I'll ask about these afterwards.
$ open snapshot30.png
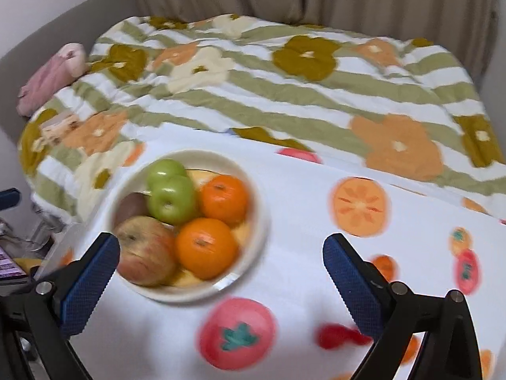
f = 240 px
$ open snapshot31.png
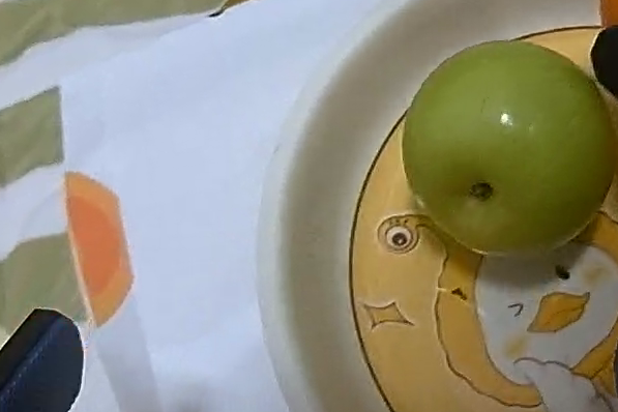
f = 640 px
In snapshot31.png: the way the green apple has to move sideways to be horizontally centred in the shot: left.
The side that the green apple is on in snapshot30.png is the left.
